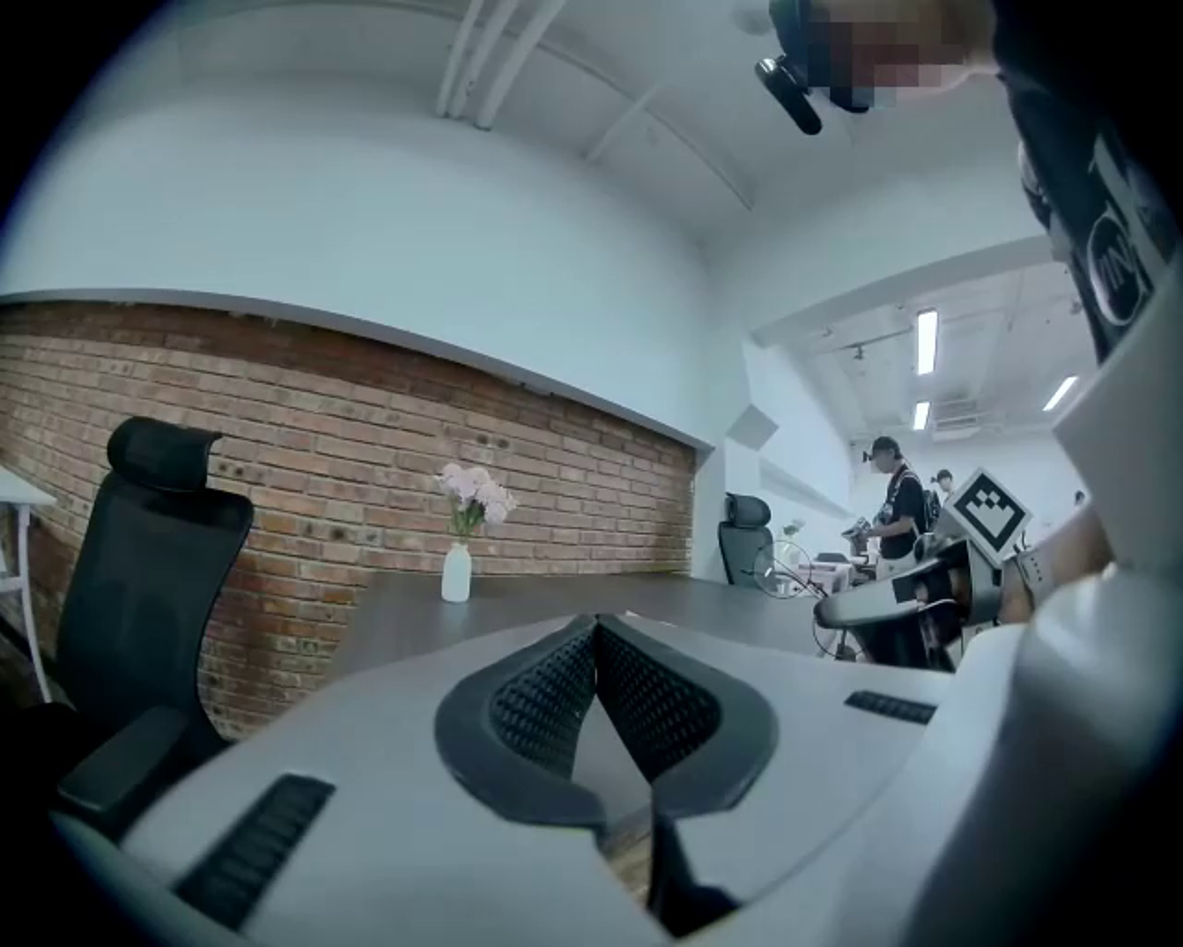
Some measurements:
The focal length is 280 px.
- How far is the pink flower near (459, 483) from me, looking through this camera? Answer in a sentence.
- The camera is 53.3 cm from the pink flower near (459, 483).
